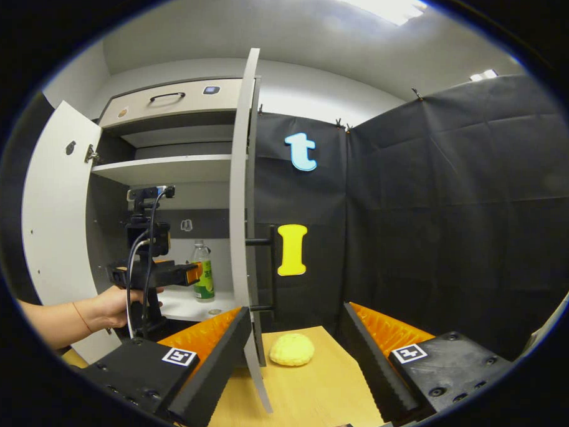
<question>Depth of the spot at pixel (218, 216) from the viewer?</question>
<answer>Around 77.7 cm.</answer>
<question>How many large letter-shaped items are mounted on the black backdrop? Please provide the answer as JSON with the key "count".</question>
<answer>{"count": 2}</answer>
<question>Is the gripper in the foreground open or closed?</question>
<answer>The gripper is open.</answer>
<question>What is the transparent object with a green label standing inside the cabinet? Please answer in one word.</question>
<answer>Bottle</answer>
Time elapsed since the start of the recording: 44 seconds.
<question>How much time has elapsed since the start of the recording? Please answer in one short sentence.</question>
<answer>The elapsed time is 44 seconds.</answer>
